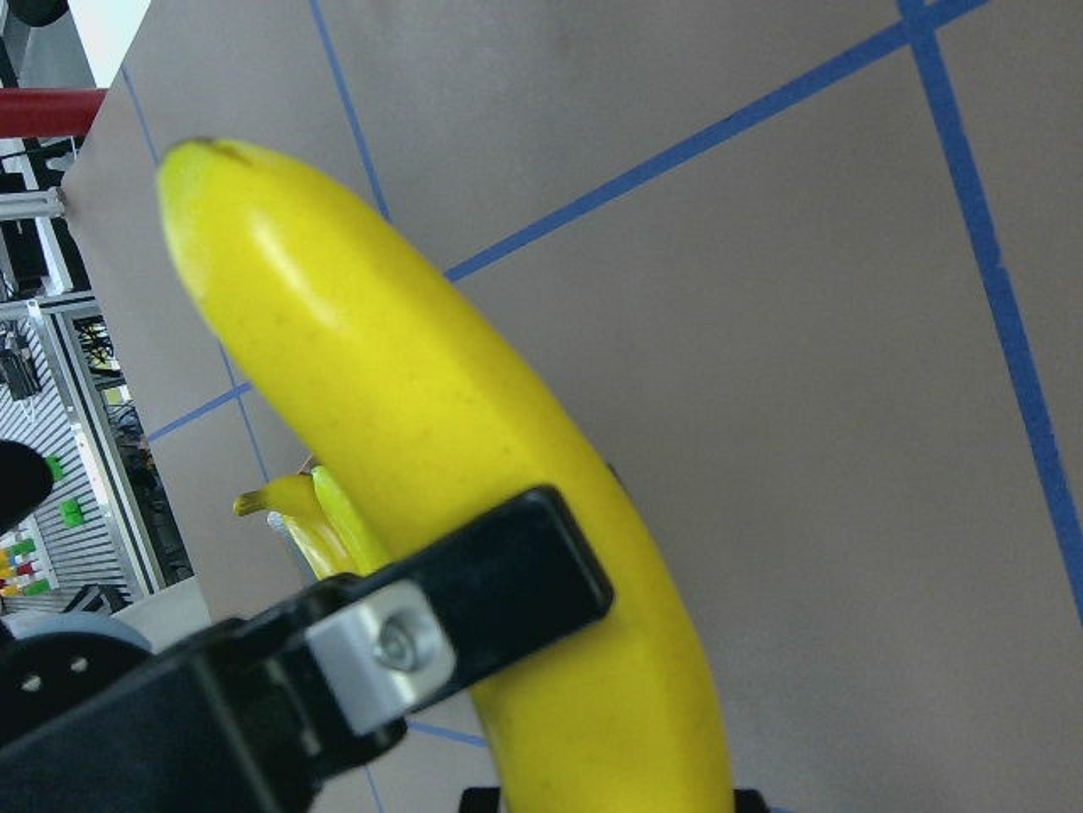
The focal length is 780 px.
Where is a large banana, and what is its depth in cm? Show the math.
Position in the image: (434, 424)
Endpoints: (373, 528), (562, 410)
Apparent size = sqrt((562 - 373)^2 + (528 - 410)^2) = 223 px
Real size: about 3.5 cm
Distance = focal length * real size / apparent size = 780 * 3.5 / 223 = 12.2 cm
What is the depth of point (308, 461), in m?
0.817
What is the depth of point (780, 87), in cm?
36.6
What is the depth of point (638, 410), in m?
0.483
